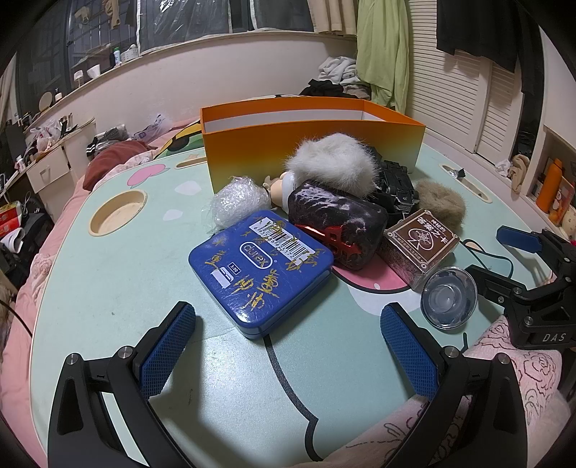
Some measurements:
Of the spot at (317,57) and the spot at (385,334), the lower depth value goes to the spot at (385,334).
From the lens, the spot at (378,334) is about 10.4 cm away.
Measured from the camera, the spot at (385,203) is 14.5 cm away.
Depth-wise, of the spot at (402,139) and the spot at (208,88), the nearer is the spot at (402,139).
The photo places the spot at (210,395) at a depth of 8.2 cm.
Straight-line distance, the spot at (385,334) to the spot at (208,88): 147.6 cm.
